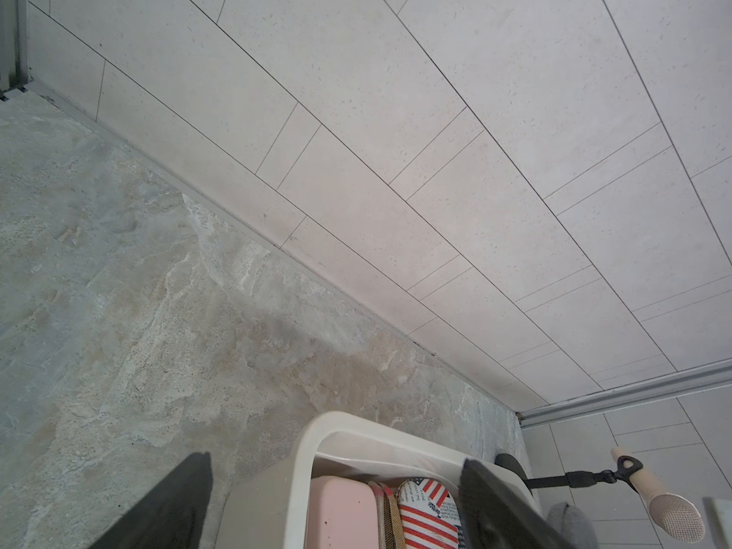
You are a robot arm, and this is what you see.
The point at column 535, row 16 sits 32.9 cm from the camera.
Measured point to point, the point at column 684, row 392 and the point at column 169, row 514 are 95.9 cm apart.
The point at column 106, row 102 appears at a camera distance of 38.7 cm.
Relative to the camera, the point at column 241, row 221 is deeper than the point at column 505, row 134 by 10.1 cm.
